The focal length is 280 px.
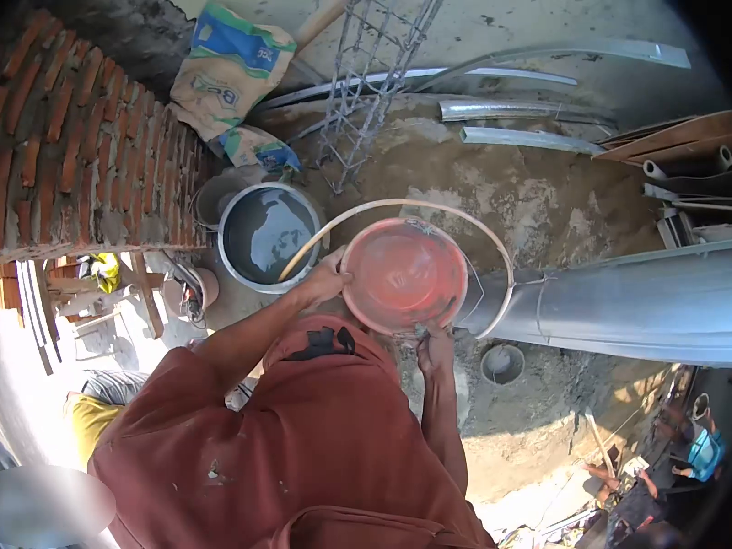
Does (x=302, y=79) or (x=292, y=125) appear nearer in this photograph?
(x=302, y=79)

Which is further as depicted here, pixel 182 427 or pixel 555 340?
pixel 555 340

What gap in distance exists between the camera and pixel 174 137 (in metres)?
0.790

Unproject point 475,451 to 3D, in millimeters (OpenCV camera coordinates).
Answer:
(758, 1155, 1505)

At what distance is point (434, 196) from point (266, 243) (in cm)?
82.1

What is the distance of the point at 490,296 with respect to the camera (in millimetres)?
1072

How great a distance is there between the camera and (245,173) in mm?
1105

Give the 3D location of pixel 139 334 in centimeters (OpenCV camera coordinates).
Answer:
(-136.5, 35.7, 127.8)

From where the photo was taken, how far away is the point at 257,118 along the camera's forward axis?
1.176 m

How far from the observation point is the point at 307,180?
4.089ft

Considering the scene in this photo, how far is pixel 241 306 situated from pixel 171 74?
117.6cm

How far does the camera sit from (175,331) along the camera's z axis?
128.4 centimetres

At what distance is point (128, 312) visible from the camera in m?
1.264

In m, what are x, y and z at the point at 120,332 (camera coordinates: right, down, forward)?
(-1.583, 0.367, 1.286)

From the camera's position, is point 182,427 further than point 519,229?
No

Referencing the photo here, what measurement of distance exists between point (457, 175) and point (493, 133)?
562 millimetres

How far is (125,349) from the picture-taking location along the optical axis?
129.3 cm

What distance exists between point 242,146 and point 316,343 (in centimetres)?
96.7

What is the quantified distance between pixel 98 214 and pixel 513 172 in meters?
1.577

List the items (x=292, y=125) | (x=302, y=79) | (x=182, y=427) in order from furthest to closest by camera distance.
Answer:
1. (x=292, y=125)
2. (x=302, y=79)
3. (x=182, y=427)

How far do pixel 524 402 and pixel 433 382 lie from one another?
1.247m

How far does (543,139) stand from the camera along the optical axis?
2.472ft

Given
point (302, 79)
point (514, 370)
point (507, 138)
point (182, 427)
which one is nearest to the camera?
point (182, 427)
